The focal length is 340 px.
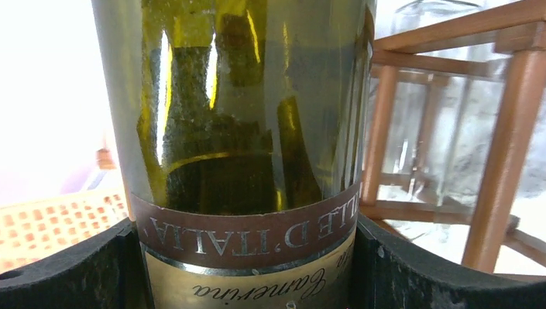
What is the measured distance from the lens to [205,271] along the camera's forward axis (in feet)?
0.265

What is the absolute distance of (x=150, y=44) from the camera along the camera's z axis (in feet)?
0.231

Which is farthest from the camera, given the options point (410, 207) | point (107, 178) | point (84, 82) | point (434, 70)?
point (107, 178)

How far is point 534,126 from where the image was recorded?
128 millimetres

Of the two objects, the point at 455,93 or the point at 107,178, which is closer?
the point at 455,93

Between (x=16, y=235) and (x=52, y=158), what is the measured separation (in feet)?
0.672

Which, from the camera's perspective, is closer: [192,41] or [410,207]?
[192,41]

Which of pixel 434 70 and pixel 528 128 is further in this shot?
pixel 434 70

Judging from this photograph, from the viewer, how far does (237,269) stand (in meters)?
0.080

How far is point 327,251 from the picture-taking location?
0.290 ft

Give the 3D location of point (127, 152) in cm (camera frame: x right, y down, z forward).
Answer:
(-3.6, -0.1, 8.3)

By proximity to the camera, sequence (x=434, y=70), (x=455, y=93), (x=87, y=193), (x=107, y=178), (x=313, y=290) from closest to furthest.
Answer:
(x=313, y=290)
(x=434, y=70)
(x=455, y=93)
(x=87, y=193)
(x=107, y=178)

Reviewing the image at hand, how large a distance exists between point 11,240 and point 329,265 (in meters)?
0.602

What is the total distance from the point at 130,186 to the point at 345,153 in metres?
0.057

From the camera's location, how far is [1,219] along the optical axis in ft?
1.681

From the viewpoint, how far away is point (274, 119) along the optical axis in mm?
74

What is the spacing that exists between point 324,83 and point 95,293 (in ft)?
0.248

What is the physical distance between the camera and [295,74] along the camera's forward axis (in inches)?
2.86

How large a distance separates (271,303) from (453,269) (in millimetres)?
44

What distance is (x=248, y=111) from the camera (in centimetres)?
7.2

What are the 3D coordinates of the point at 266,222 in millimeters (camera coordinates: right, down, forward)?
(-1, 16, 78)

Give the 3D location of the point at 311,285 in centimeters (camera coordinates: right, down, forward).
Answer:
(1.0, 3.5, 8.8)
